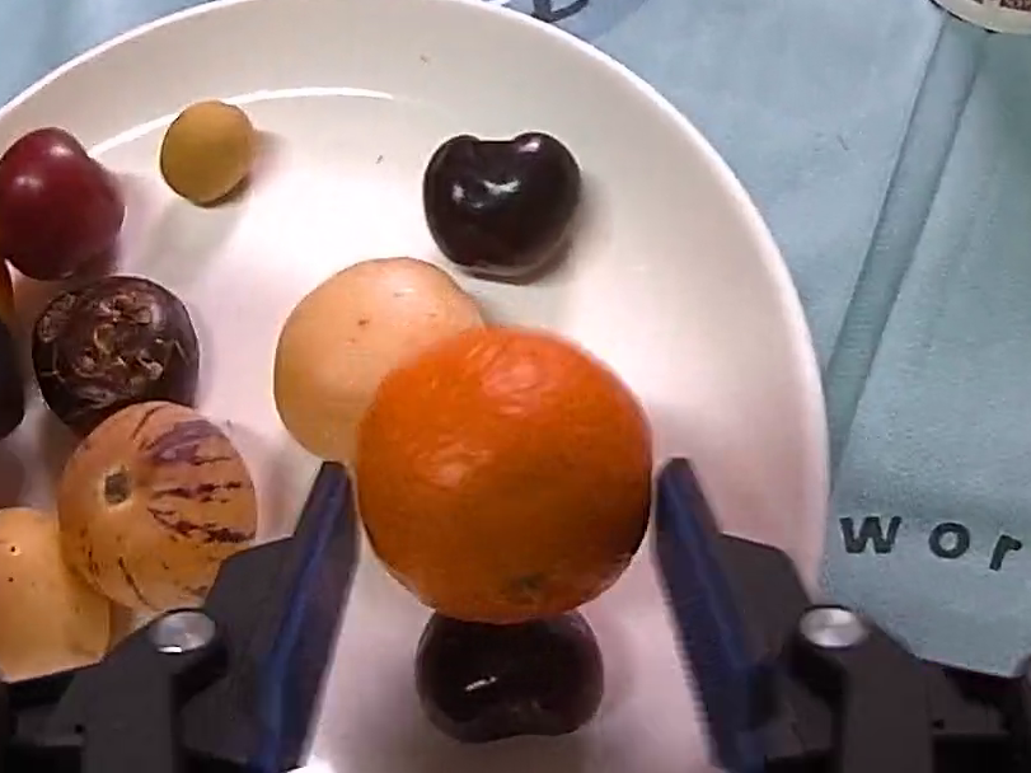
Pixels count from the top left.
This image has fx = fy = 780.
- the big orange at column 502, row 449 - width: 42 millimetres
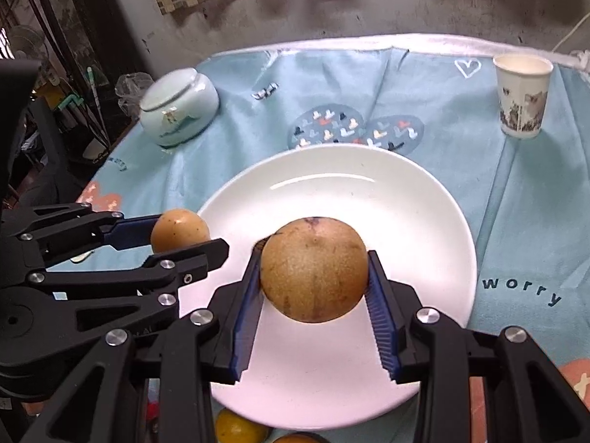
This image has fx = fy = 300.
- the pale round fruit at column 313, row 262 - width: 38 millimetres
